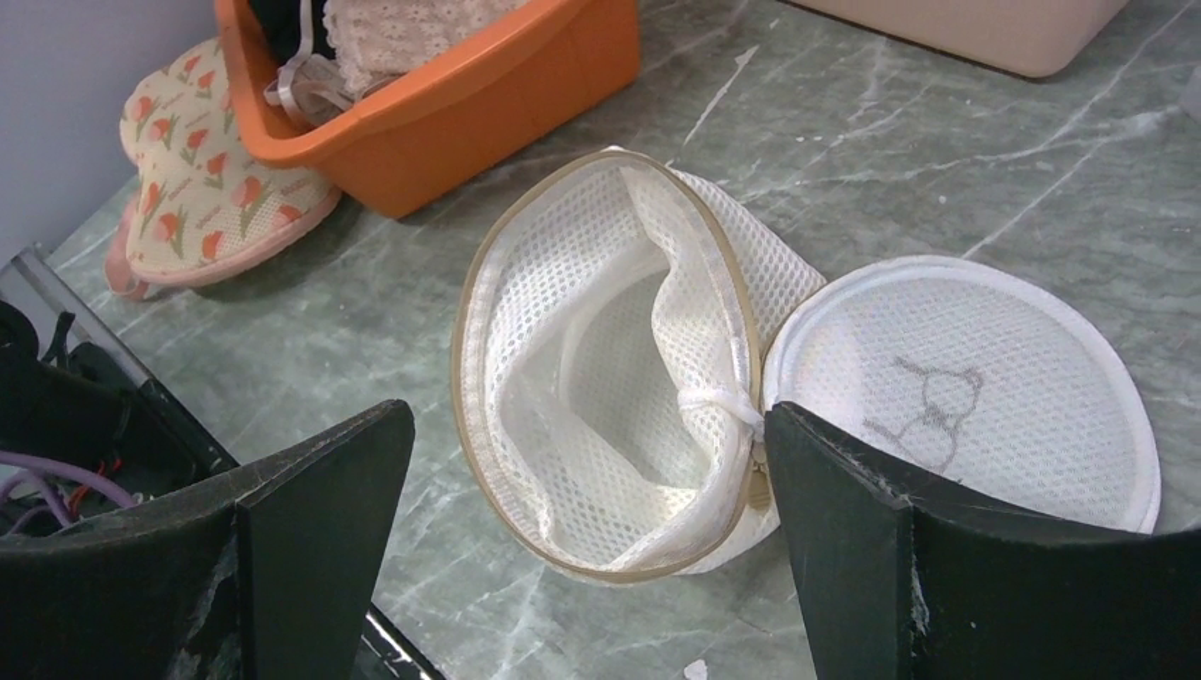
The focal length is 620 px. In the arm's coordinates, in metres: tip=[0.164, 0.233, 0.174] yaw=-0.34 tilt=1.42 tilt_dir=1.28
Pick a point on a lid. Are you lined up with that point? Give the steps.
Lid: at (936, 354)
Going straight down, the gripper lands at: (674, 513)
Offset right in the picture ≈ 0.116 m
Offset up in the picture ≈ 0.082 m
Picture right, in the arm's axes = (cos(yaw), sin(yaw)) = (cos(-0.34), sin(-0.34)) = (0.943, -0.333)
Picture up, in the arm's axes = (-sin(yaw), cos(yaw)) = (0.333, 0.943)
Move = offset right * picture right + offset up * picture up = 0.116 * (0.943, -0.333) + 0.082 * (0.333, 0.943) = (0.137, 0.039) m
Target = tip + move = (0.164, 0.233) + (0.137, 0.039) = (0.301, 0.272) m
Distance to move = sqrt(0.137^2 + 0.039^2) = 0.142 m
Lined up (within 0.02 m)? 0.142 >= 0.02, so no
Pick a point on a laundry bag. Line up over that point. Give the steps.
Laundry bag: at (606, 509)
Going straight down, the gripper lands at: (674, 513)
Offset right in the picture ≈ -0.038 m
Offset up in the picture ≈ 0.013 m
Picture right, in the arm's axes = (cos(yaw), sin(yaw)) = (cos(-0.34), sin(-0.34)) = (0.943, -0.333)
Picture up, in the arm's axes = (-sin(yaw), cos(yaw)) = (0.333, 0.943)
Move = offset right * picture right + offset up * picture up = -0.038 * (0.943, -0.333) + 0.013 * (0.333, 0.943) = (-0.032, 0.025) m
Target = tip + move = (0.164, 0.233) + (-0.032, 0.025) = (0.132, 0.258) m
Distance to move = sqrt((-0.032)^2 + 0.025^2) = 0.041 m
Already lined up (within 0.02 m)? 0.041 >= 0.02, so no
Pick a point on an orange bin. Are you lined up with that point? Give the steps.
Orange bin: at (536, 70)
Going straight down, the gripper lands at: (674, 513)
Offset right in the picture ≈ -0.072 m
Offset up in the picture ≈ 0.277 m
Picture right, in the arm's axes = (cos(yaw), sin(yaw)) = (cos(-0.34), sin(-0.34)) = (0.943, -0.333)
Picture up, in the arm's axes = (-sin(yaw), cos(yaw)) = (0.333, 0.943)
Move = offset right * picture right + offset up * picture up = -0.072 * (0.943, -0.333) + 0.277 * (0.333, 0.943) = (0.024, 0.285) m
Target = tip + move = (0.164, 0.233) + (0.024, 0.285) = (0.188, 0.518) m
Distance to move = sqrt(0.024^2 + 0.285^2) = 0.286 m
Lined up (within 0.02 m)? 0.286 >= 0.02, so no
